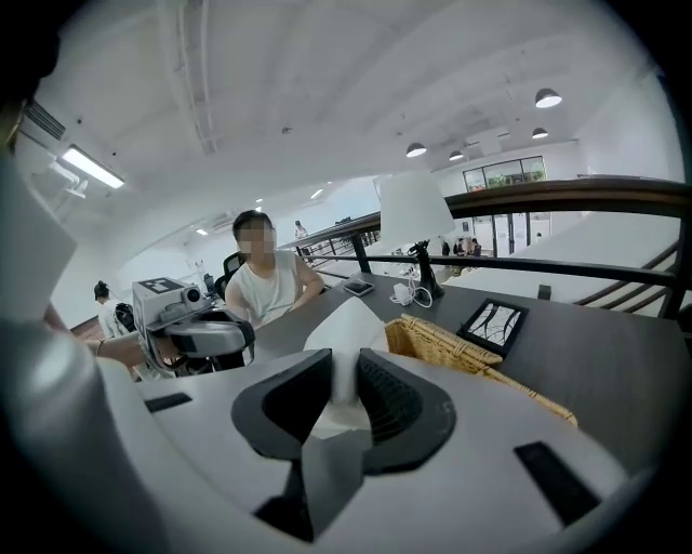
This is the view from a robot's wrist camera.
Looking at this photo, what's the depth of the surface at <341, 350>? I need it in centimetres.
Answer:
Roughly 10.9 centimetres.
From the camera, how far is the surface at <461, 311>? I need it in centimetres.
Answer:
Roughly 36.1 centimetres.
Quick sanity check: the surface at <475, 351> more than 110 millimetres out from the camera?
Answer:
Yep.
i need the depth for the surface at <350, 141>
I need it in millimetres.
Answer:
Roughly 3296 millimetres.
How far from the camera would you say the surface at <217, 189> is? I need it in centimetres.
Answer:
Roughly 286.8 centimetres.
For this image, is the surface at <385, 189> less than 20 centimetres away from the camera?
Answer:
Nope.
